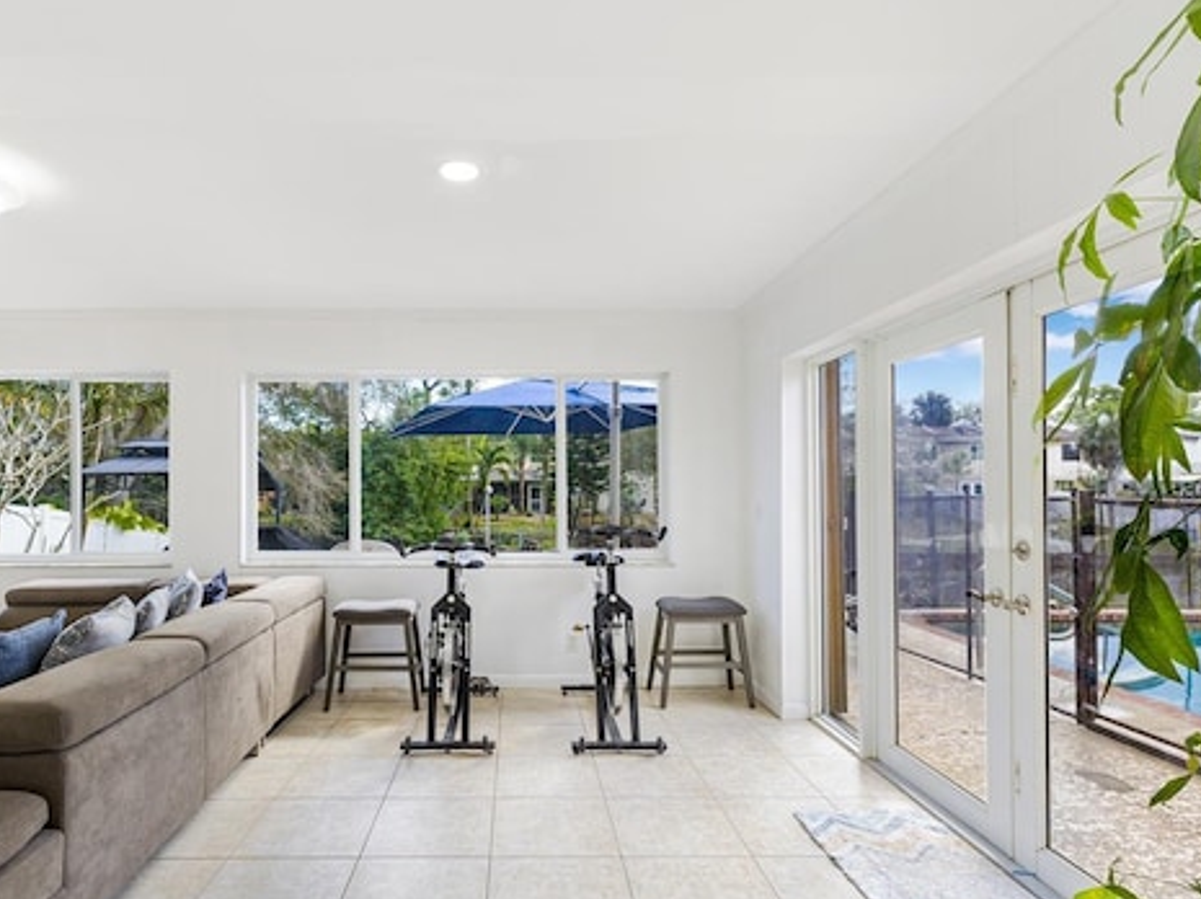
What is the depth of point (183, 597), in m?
3.527
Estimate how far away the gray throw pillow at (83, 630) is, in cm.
260.5
